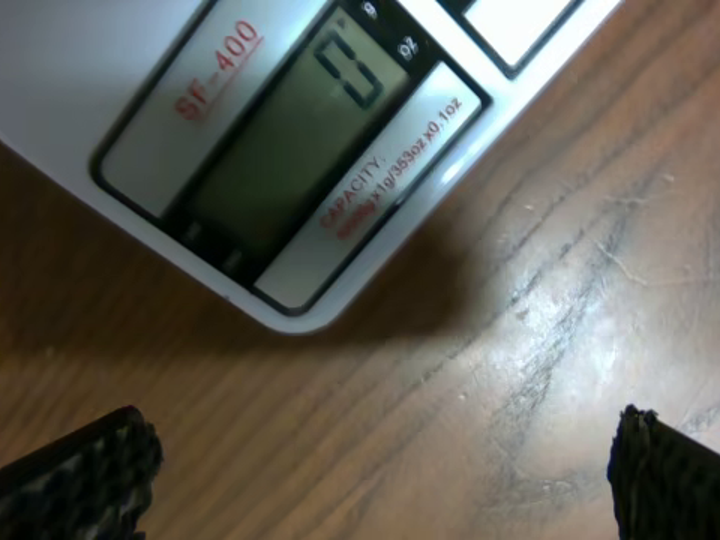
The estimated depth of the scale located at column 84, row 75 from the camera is 98 millimeters.
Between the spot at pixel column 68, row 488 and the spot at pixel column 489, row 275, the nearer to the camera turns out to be the spot at pixel column 68, row 488.
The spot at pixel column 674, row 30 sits 115 millimeters from the camera.
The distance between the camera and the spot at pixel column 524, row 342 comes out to 137 millimeters.
